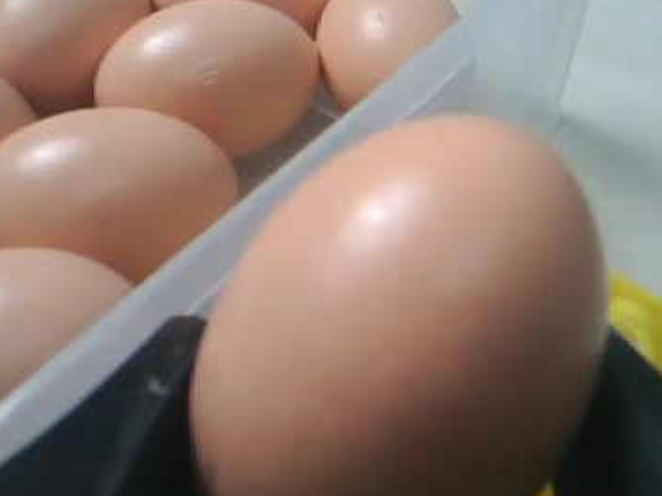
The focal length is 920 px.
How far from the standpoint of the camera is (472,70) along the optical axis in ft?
0.706

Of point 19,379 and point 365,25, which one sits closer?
point 19,379

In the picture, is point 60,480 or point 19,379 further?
point 19,379

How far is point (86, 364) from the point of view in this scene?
0.148 meters

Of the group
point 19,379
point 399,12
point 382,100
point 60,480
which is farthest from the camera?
point 399,12

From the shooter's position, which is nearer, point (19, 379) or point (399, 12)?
point (19, 379)

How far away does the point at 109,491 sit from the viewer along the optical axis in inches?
3.21

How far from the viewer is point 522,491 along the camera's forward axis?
9.4 cm

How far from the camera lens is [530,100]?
269 mm

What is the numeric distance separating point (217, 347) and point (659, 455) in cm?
4.4

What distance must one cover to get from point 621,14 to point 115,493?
0.316 m

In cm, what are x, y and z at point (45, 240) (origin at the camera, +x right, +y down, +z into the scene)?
(-5.9, -0.2, 19.9)

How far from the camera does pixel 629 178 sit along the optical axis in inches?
11.23

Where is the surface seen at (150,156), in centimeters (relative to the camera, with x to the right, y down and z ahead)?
(-4.0, -2.0, 20.5)

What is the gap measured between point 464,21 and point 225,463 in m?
0.150

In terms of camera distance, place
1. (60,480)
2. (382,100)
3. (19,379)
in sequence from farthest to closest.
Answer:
(382,100) → (19,379) → (60,480)

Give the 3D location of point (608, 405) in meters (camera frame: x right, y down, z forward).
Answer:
(0.029, 0.016, 0.098)

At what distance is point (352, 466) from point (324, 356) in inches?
0.40

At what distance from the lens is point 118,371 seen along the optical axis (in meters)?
0.103

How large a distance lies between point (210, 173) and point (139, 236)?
0.073 feet

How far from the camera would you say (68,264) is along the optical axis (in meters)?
0.182

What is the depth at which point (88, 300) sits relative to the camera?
0.176 meters

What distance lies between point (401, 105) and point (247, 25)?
0.062m
